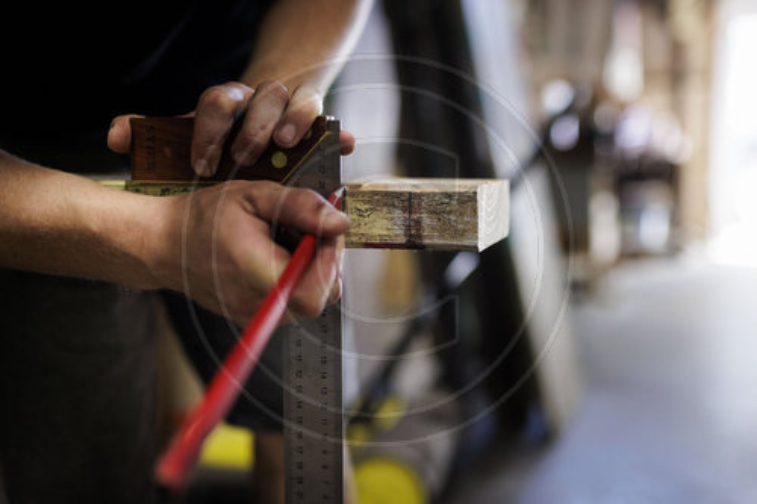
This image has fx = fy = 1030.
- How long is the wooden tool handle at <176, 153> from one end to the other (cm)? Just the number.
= 13.2
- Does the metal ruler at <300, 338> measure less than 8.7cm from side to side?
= yes
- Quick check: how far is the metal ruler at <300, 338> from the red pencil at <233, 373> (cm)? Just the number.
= 15.2
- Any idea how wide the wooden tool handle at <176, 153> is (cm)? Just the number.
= 4.2
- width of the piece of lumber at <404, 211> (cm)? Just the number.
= 4.5
